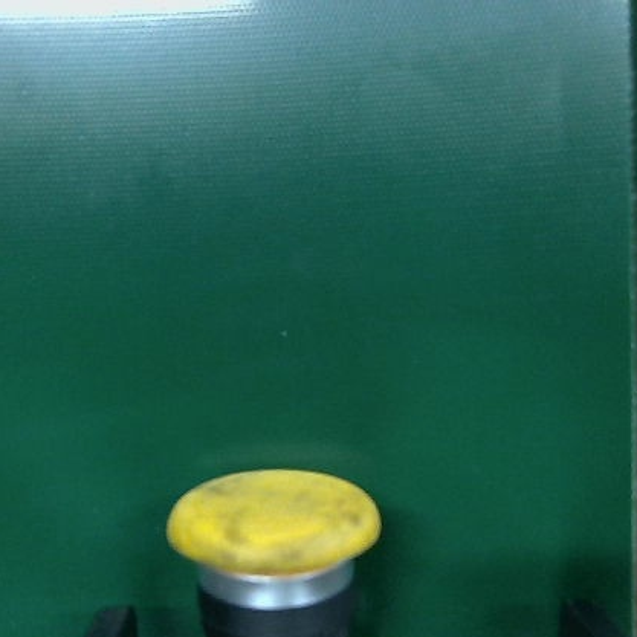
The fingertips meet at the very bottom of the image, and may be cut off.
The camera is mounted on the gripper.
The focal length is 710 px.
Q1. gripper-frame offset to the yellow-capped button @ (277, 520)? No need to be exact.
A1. Left 15 mm / up 34 mm / back 28 mm.

